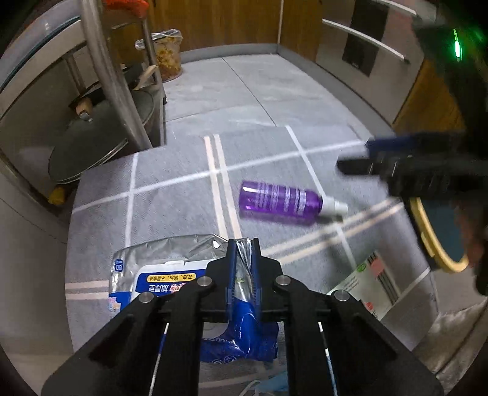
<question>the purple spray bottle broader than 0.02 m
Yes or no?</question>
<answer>Yes</answer>
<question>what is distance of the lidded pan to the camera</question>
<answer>Around 0.288 m</answer>
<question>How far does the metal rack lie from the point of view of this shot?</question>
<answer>Around 0.173 m</answer>
